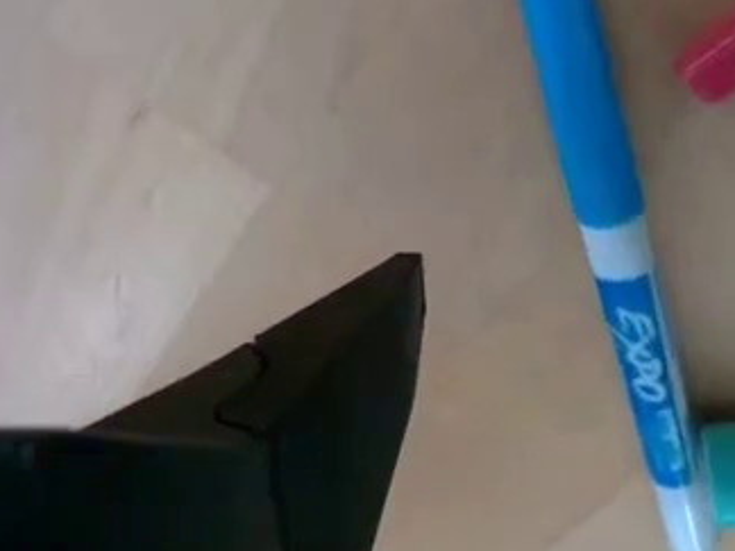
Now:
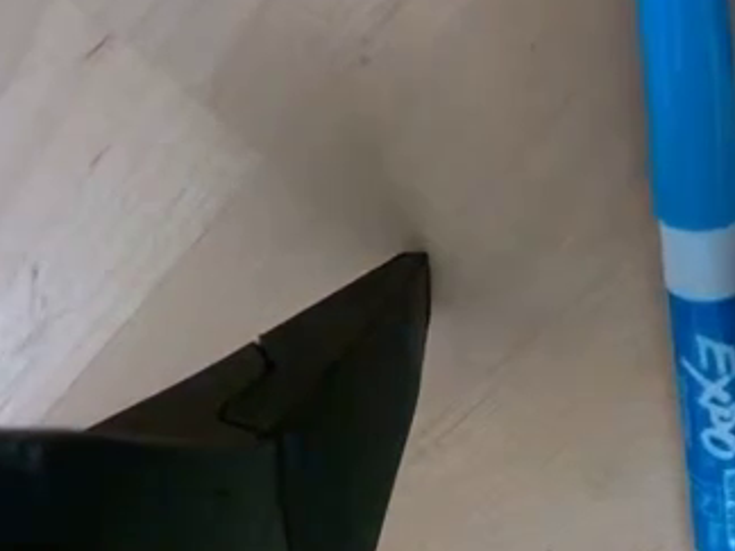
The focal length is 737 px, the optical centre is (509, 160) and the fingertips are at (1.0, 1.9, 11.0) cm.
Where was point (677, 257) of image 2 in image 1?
[594, 248]
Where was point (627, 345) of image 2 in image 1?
[575, 314]
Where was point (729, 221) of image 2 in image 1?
[631, 218]
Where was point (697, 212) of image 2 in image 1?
[604, 213]
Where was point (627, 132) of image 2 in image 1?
[550, 150]
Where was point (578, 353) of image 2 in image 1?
[537, 322]
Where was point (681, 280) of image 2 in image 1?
[601, 265]
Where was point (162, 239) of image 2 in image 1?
[204, 254]
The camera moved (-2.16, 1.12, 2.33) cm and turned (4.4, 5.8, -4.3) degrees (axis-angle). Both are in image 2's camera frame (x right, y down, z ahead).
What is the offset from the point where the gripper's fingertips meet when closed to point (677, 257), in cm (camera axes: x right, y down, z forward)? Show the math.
Same point in image 1: (594, 248)
Lens distortion: small
Without the rotation = (594, 248) rotated by (-4.4, -5.8, 4.3) degrees = (511, 309)
Parallax in x = 511 - 677 = -166 px
Pixels from centre = 511 - 509 = 2 px
Depth = (focal length * move right - pixels from centre * move ahead) / parallax = (737 * (-2.16) - 2 * 2.33) / (-166) = (-1591.92 - 4.66) / (-166) = -1596.58 / (-166) = 9.6 cm
Right of the camera = (x - centre x) * depth / focal length = (677 - 509) * 9.6 / 737 = 2.2 cm
Down from the camera = (y - centre y) * depth / focal length = (257 - 160) * 9.6 / 737 = 1.3 cm
From the fingertips = (right, down, depth) - fingertips = (2.2, 1.3, 9.6) - (1.0, 1.9, 11.0) = (1.2, -0.6, -1.4) cm
Between the fingers? maybe
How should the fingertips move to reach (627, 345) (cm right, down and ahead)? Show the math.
Same point in image 1: (575, 314)
Lens distortion: small
Without the rotation = (575, 314) rotated by (-4.4, -5.8, 4.3) degrees = (487, 375)
Parallax in x = 487 - 627 = -140 px
Pixels from centre = 487 - 509 = -22 px
Depth = (focal length * move right - pixels from centre * move ahead) / parallax = (737 * (-2.16) - (-22) * 2.33) / (-140) = (-1591.92 - (-51.26)) / (-140) = -1540.66 / (-140) = 11.0 cm
Right of the camera = (x - centre x) * depth / focal length = (627 - 509) * 11.0 / 737 = 1.8 cm
Down from the camera = (y - centre y) * depth / focal length = (345 - 160) * 11.0 / 737 = 2.8 cm
From the fingertips = (right, down, depth) - fingertips = (1.8, 2.8, 11.0) - (1.0, 1.9, 11.0) = (0.8, 0.9, 0.0) cm
Between the fingers? yes
